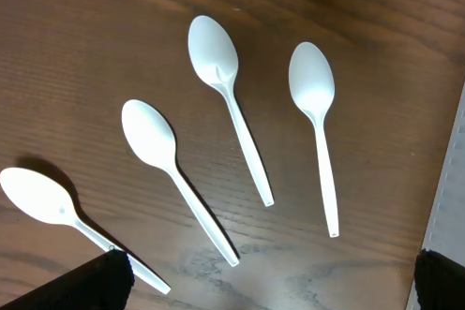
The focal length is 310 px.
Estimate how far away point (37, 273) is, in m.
0.27
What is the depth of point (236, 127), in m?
0.26
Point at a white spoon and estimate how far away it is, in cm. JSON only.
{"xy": [309, 71], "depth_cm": 25.2}
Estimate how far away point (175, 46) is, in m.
0.25
